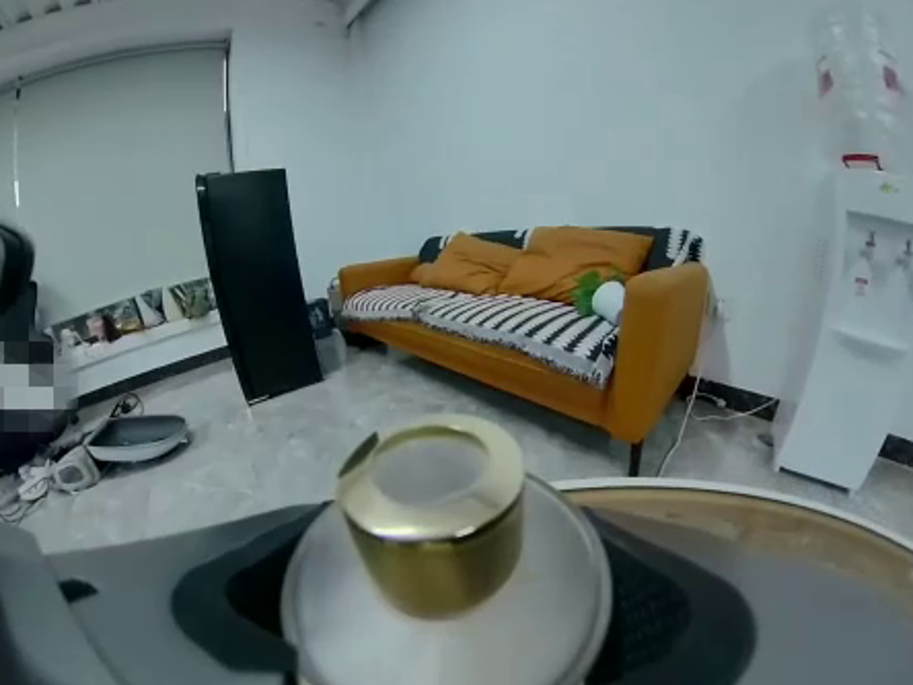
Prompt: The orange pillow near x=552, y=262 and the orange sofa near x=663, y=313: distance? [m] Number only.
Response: 0.677

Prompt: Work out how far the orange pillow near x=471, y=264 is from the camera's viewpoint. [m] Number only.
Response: 1.523

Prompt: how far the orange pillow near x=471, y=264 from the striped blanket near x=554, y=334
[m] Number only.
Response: 0.824

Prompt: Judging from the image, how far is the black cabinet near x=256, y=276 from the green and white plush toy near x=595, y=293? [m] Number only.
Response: 1.429

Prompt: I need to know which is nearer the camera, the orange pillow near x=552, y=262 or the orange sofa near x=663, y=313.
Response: orange sofa

